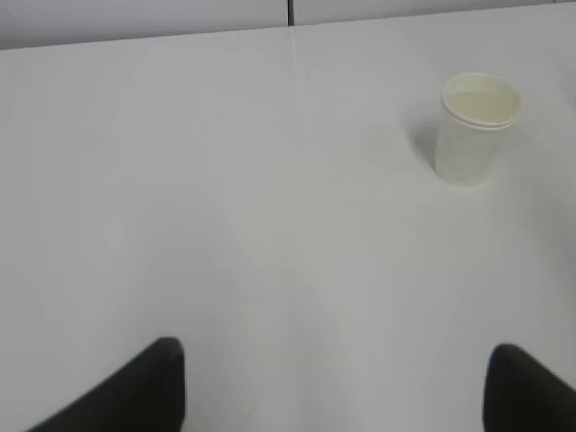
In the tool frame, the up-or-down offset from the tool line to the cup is 1.7 centimeters up.
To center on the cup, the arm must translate right.
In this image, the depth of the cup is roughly 45.2 centimeters.
